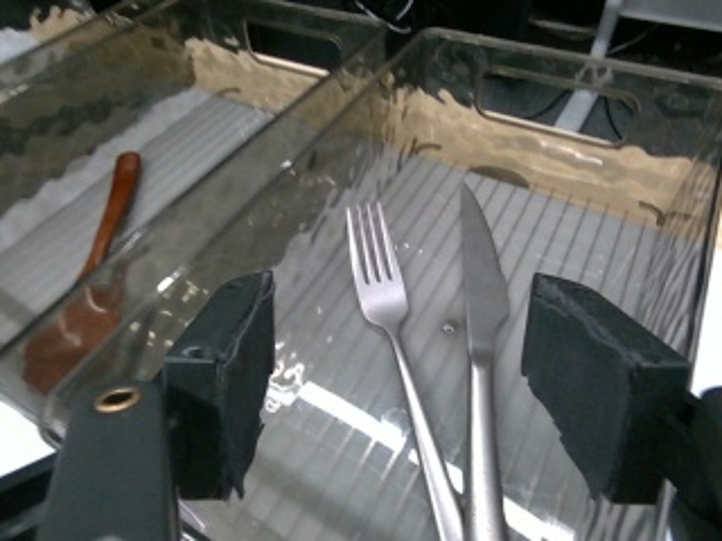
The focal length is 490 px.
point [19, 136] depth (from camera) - 279 mm
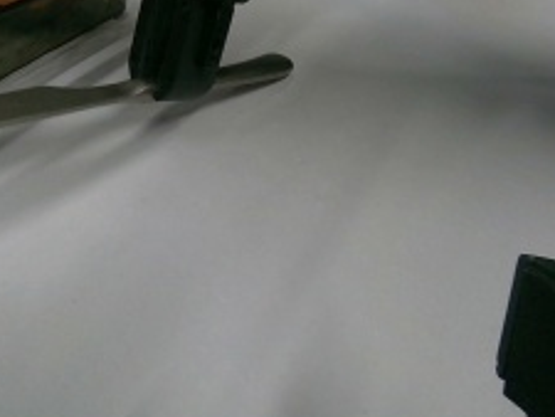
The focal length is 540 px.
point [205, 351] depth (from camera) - 154 mm
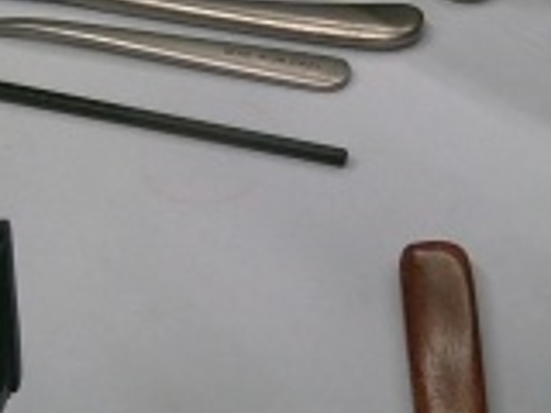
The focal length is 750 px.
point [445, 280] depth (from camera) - 162 mm
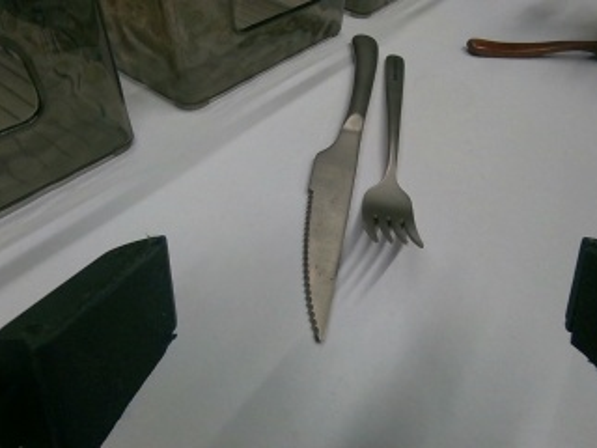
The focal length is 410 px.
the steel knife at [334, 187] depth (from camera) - 188 mm
